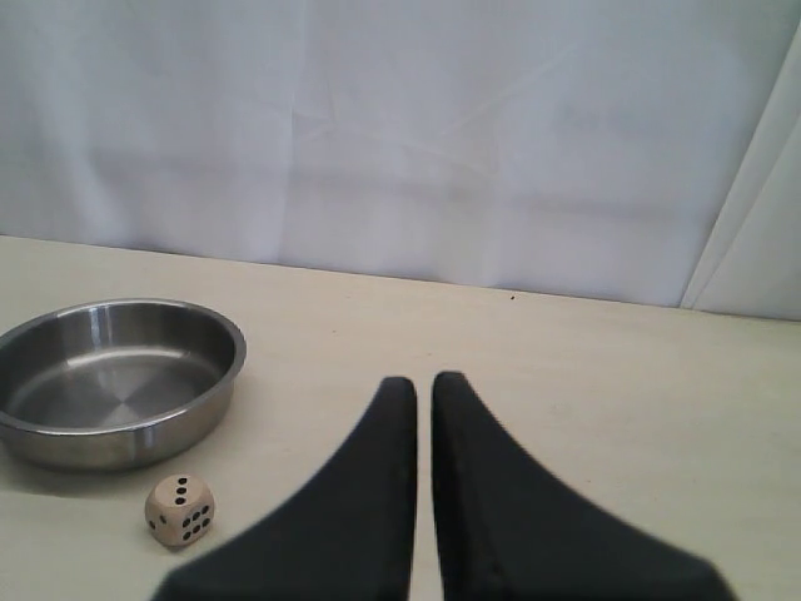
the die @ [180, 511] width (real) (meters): 0.039
